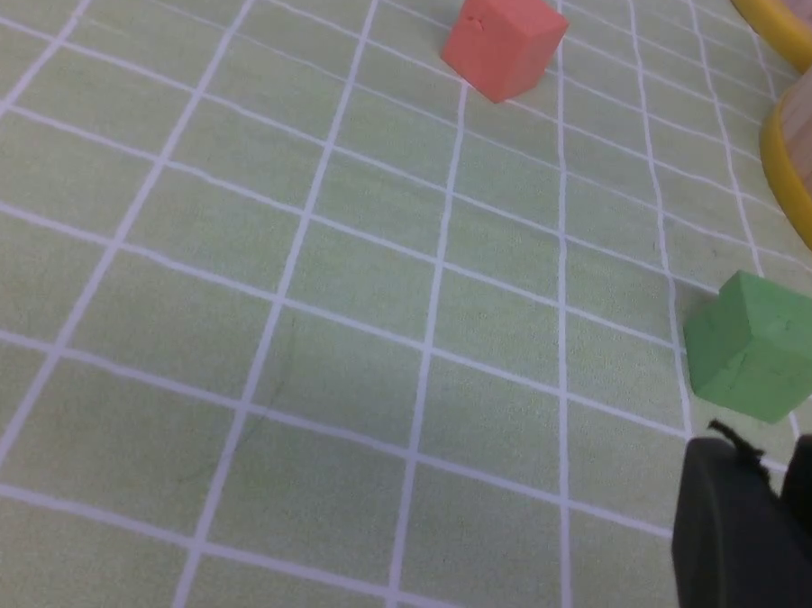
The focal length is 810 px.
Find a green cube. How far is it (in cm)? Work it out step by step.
Location: (759, 346)
Edge pixels: (734, 411), (785, 287)
Apparent size = √((785 - 734)² + (411 - 287)²) = 134 px
Actual size ≈ 4.8 cm
Depth = focal length × actual size / apparent size = 810 × 4.8 / 134 = 29.0 cm
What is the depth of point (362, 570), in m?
0.202
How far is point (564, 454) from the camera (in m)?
0.253
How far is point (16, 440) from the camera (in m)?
0.189
